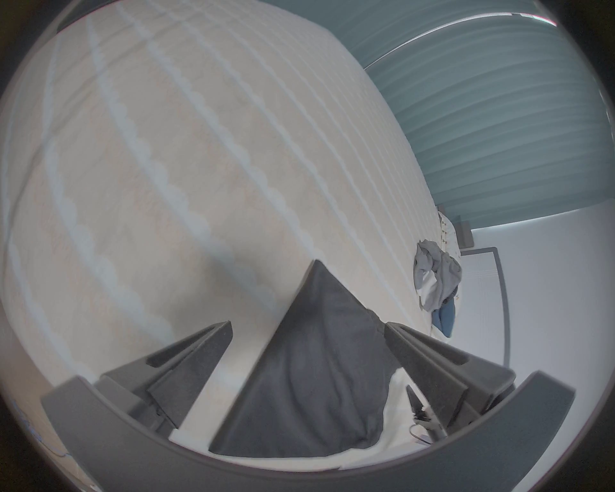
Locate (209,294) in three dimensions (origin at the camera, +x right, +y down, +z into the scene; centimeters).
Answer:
(-7.5, 3.7, 11.7)

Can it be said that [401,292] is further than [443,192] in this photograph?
No

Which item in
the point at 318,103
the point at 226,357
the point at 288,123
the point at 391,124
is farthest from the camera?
the point at 391,124

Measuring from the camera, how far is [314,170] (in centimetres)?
21.3

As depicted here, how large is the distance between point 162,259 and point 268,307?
0.323 feet

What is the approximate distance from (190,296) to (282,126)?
217 millimetres

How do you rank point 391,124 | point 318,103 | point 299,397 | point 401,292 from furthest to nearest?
1. point 391,124
2. point 401,292
3. point 318,103
4. point 299,397

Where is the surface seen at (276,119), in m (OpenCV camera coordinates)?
(-0.038, -0.167, 0.183)

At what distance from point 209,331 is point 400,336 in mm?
99

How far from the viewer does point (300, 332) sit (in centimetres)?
15.1

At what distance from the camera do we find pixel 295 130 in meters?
0.201

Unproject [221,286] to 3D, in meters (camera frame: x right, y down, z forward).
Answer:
(-0.068, 0.032, 0.124)

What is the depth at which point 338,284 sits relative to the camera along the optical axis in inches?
7.78

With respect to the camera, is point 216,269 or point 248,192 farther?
point 248,192

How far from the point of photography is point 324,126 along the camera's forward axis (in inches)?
9.75

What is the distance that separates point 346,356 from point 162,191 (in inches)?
10.14

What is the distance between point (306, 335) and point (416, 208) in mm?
635

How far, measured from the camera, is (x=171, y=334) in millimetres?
92

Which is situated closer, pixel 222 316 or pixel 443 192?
pixel 222 316

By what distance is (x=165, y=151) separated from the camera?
10.3cm

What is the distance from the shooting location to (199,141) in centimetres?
12.2

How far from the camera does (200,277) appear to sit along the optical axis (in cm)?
11.5
